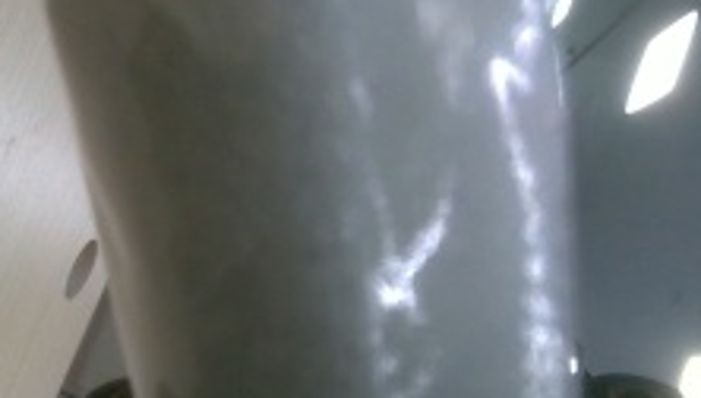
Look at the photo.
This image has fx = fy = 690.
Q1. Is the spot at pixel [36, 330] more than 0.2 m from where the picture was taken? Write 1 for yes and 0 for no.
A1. 1

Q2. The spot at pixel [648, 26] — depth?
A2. about 3.35 m

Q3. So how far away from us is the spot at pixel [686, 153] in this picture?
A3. about 3.13 m

